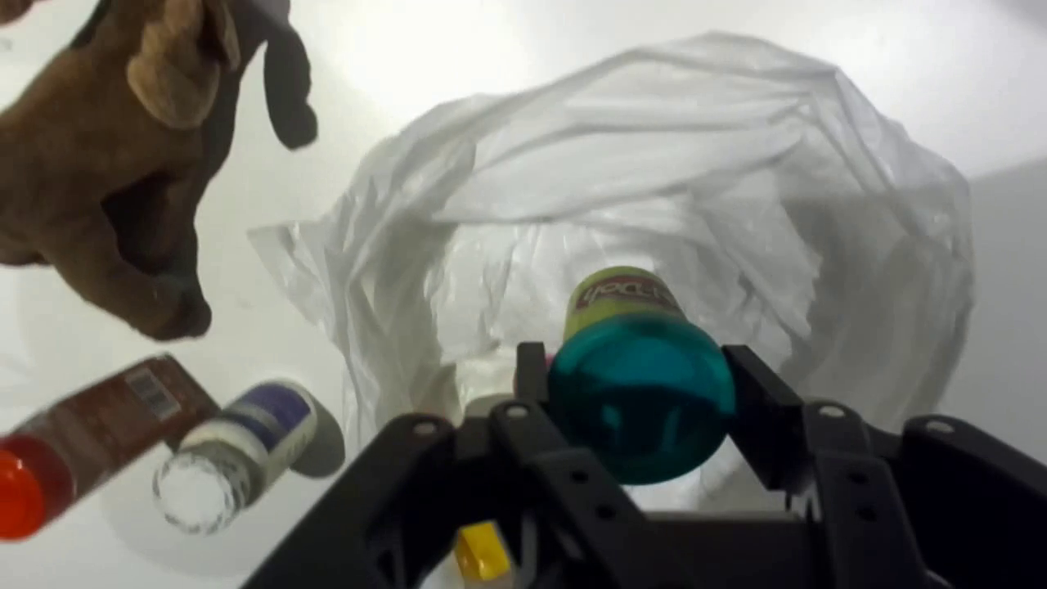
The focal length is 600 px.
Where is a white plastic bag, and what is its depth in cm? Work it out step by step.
Position in the image: (703, 164)
Endpoints: (255, 246), (968, 224)
Size in the image = √((968 - 255)² + (246 - 224)²) = 713 px
Real size ≈ 28.5 cm
Depth = focal length × real size / size in the image = 600 × 28.5 / 713 = 24.0 cm
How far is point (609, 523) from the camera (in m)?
0.085
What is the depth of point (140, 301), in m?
0.303
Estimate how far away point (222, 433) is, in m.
0.286
